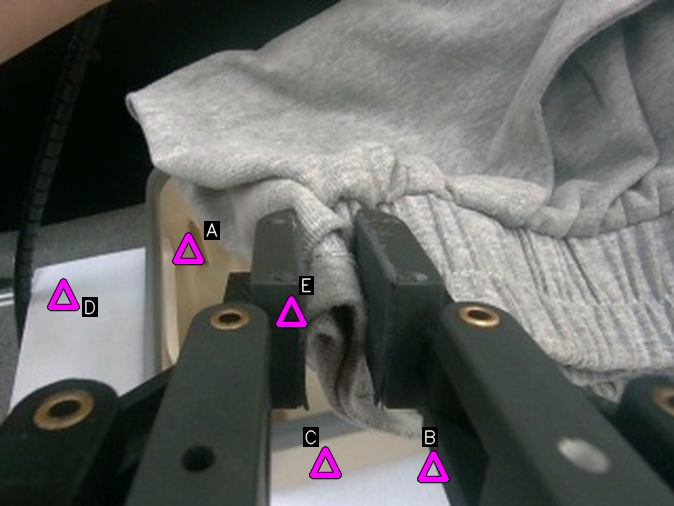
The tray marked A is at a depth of 12 inches.
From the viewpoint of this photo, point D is 12 inches away.
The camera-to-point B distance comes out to 10 inches.
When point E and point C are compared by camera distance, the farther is point C.
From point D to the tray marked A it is 4 inches.
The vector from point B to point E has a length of 8 inches.
